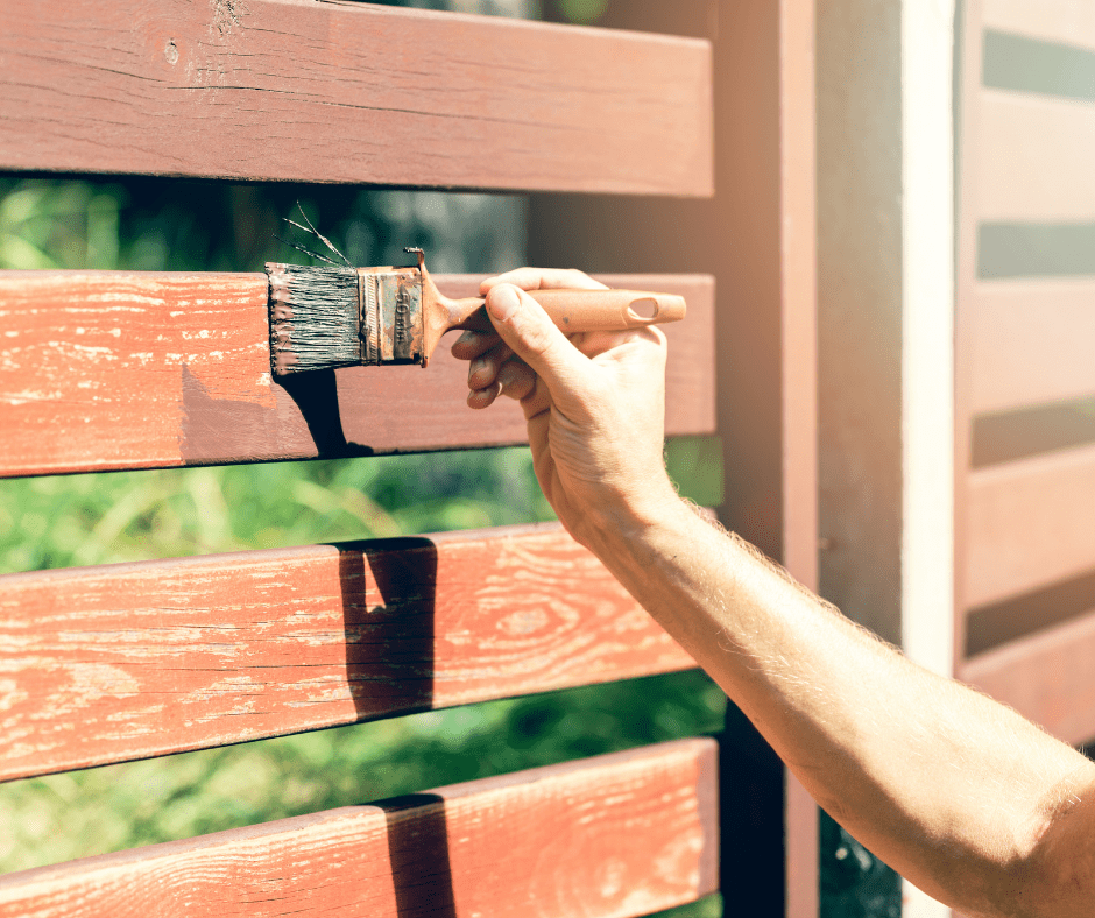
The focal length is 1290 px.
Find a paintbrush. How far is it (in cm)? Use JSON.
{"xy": [409, 313], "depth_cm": 69.6}
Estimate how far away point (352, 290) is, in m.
0.692
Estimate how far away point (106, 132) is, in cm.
67.3
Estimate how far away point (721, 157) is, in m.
0.861
